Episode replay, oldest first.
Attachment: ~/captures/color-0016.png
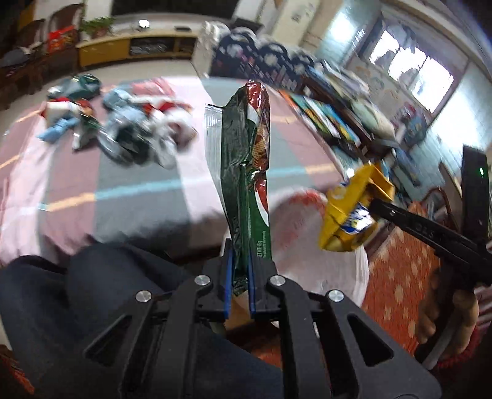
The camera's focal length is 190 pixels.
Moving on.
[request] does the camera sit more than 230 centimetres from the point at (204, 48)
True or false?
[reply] False.
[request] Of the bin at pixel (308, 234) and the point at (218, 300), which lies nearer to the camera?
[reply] The point at (218, 300).
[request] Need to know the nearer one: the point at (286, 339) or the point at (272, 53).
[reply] The point at (286, 339).
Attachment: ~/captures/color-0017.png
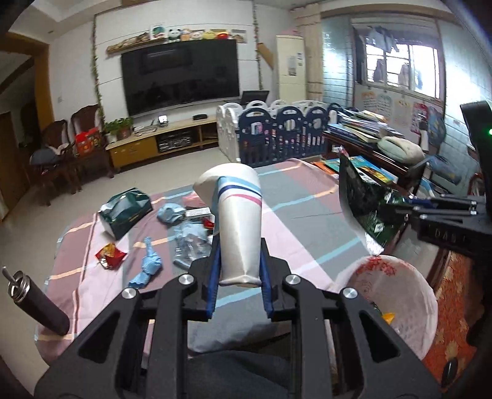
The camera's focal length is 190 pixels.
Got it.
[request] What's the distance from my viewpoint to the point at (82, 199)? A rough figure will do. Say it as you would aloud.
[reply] One hundred sixty-four centimetres.
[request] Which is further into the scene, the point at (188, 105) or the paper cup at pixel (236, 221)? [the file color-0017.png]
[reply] The point at (188, 105).
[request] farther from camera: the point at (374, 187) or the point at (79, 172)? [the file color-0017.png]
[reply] The point at (79, 172).
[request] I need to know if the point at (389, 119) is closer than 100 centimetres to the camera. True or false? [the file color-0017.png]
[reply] False.
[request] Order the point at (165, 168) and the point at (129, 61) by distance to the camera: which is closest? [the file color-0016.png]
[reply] The point at (165, 168).
